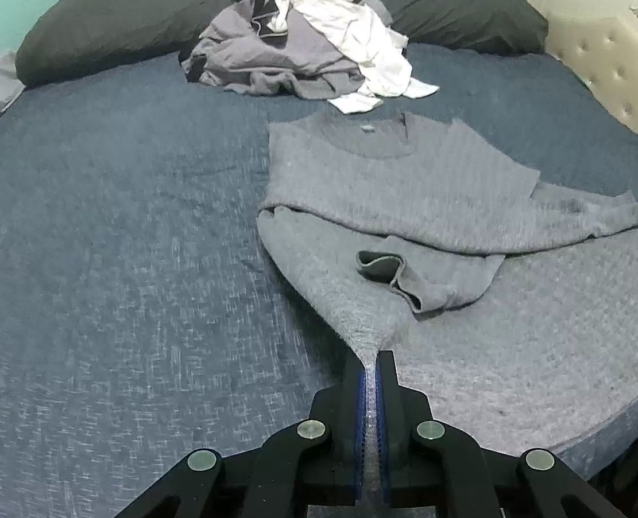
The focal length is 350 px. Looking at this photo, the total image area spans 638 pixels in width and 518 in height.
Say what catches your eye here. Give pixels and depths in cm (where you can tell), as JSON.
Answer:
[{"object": "bed", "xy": [80, 247], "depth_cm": 42.6}, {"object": "grey knit sweater", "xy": [395, 178]}]

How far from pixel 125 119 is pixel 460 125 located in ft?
2.238

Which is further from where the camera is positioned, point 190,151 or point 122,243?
point 190,151

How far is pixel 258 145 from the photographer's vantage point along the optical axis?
1.894ft

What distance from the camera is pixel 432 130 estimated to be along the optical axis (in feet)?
1.990

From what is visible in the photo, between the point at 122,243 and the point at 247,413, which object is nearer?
the point at 247,413

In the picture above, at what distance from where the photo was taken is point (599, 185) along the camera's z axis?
596 mm

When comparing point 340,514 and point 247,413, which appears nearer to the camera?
point 340,514

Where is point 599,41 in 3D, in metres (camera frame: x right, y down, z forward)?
(0.947, -0.791, 0.774)

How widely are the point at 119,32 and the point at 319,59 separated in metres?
0.599

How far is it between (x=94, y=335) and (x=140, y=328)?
64mm

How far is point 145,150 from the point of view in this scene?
56.6 centimetres

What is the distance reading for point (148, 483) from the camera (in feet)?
0.859

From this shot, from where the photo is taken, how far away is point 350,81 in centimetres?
72.2

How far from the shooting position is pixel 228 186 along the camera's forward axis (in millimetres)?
512

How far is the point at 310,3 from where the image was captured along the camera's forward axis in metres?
0.676

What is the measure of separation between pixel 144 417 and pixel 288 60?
27.37 inches

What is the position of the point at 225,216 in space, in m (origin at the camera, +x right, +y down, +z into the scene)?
(-0.128, -0.058, 0.473)
